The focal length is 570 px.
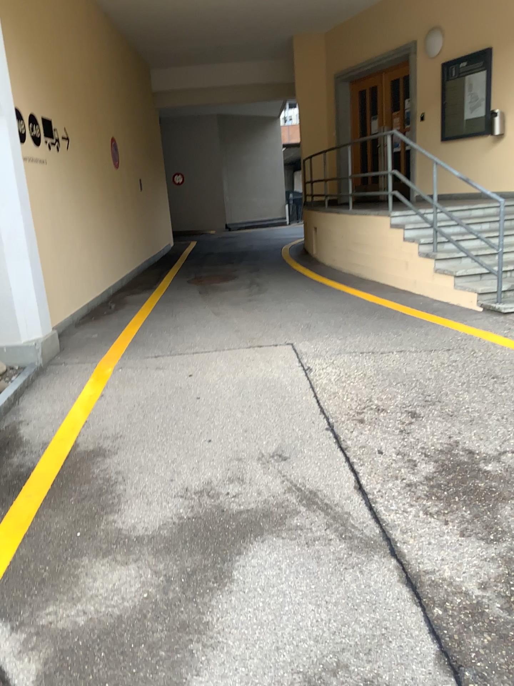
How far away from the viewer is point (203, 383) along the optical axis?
14.2ft

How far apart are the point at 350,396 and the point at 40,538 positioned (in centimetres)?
212

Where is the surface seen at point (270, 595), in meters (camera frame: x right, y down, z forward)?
(0.06, 0.99, 2.17)

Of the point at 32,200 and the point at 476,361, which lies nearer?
the point at 476,361

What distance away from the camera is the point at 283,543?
245cm

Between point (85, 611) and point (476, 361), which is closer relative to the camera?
point (85, 611)

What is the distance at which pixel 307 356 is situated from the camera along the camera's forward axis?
468 centimetres

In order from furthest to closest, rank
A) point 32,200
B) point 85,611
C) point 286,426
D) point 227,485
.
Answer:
point 32,200
point 286,426
point 227,485
point 85,611

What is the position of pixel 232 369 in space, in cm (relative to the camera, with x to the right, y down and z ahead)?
(-18, 27, 453)

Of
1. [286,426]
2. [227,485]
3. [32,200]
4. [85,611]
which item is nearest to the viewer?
[85,611]

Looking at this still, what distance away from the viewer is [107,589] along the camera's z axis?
89.9 inches

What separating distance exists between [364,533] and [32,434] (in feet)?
7.54

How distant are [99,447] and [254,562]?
1504 millimetres

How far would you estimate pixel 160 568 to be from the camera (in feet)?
7.81

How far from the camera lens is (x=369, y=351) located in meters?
4.69

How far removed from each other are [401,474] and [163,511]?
1.21 meters

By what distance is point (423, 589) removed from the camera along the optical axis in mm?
2115

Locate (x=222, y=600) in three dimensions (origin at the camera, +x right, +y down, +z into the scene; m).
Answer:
(-0.13, 1.01, 2.16)

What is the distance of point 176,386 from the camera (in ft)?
14.2

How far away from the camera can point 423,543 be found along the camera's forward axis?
2.36m

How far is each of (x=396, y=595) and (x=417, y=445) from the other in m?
1.18

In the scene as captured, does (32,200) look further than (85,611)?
Yes

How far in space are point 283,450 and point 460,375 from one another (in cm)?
159
